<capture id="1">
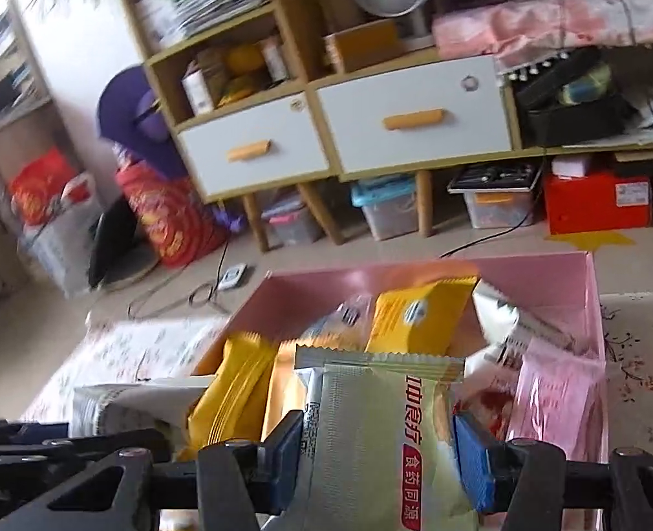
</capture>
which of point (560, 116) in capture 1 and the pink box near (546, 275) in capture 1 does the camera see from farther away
Point (560, 116) in capture 1.

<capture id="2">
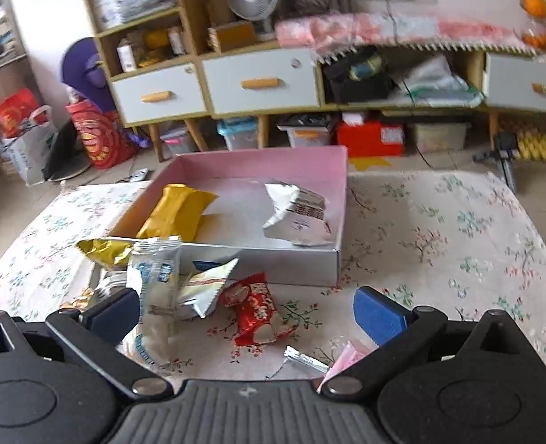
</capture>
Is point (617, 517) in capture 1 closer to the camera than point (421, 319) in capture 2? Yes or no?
Yes.

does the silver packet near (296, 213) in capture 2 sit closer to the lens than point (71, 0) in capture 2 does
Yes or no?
Yes.

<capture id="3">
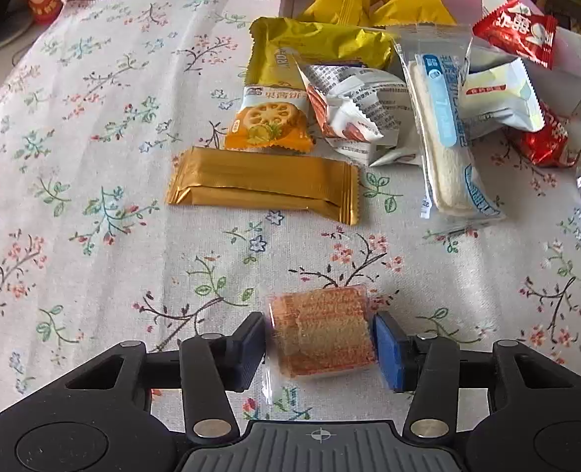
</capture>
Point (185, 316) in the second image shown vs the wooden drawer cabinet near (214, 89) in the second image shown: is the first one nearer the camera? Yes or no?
Yes.

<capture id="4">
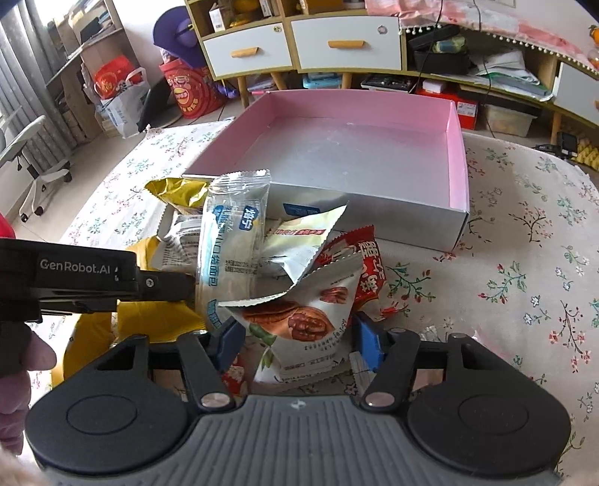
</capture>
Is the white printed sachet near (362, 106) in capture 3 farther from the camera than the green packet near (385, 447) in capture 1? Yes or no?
Yes.

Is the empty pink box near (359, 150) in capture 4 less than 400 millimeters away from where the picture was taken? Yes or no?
Yes.

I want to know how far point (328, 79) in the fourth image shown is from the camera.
906 millimeters.

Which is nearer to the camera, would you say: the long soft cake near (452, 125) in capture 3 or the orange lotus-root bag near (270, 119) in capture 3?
The long soft cake.

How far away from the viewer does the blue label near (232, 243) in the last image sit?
180 millimeters.

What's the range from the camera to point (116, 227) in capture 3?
194 millimeters.

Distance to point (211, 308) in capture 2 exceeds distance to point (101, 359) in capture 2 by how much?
187 millimeters.

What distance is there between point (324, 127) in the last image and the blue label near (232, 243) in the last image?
230 millimeters.

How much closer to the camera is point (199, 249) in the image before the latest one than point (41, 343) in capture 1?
1234 millimeters.

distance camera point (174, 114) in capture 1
1123 millimeters.

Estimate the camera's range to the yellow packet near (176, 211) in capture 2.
364 millimeters.

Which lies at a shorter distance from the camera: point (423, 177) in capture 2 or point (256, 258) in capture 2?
Point (256, 258) in capture 2.

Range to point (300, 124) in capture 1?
1013 millimeters.

